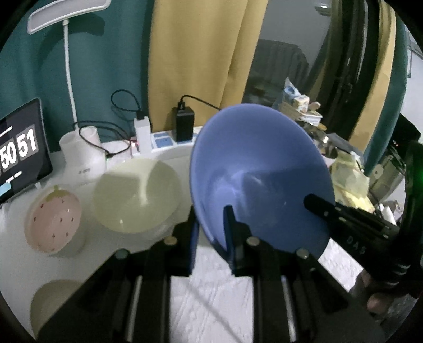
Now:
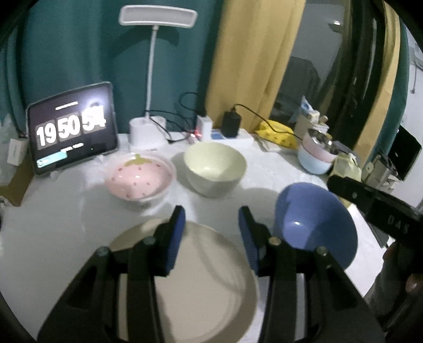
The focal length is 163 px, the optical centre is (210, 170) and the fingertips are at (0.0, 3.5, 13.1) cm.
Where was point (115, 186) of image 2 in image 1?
[38, 228]
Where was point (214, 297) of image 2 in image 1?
out of view
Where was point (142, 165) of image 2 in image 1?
[65, 197]
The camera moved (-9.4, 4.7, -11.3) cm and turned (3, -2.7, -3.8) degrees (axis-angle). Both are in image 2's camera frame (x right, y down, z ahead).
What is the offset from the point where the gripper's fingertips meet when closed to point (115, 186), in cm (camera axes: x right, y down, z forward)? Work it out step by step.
Match in image 1: (38, 228)
Lens distortion: too large to triangulate
Estimated depth: about 23.9 cm
Right of the camera: about -15.9 cm
Down from the camera: about 2.7 cm
From the fingertips = (right, down, depth) - fingertips = (-15.9, 2.7, 23.9) - (0.0, 3.5, 13.1) = (-15.9, -0.8, 10.8) cm
Would closing now pinch that exact spot? no
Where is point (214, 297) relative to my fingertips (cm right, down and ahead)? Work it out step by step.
Match in image 1: out of view, so can't triangulate
Estimated depth: about 16.1 cm
Right of the camera: about 0.5 cm
Down from the camera: about 16.4 cm
From the fingertips = (right, down, depth) - fingertips = (0.5, 16.4, 16.1) - (0.0, 3.5, 13.1) = (0.5, 12.9, 3.0) cm
Would closing now pinch that exact spot? no
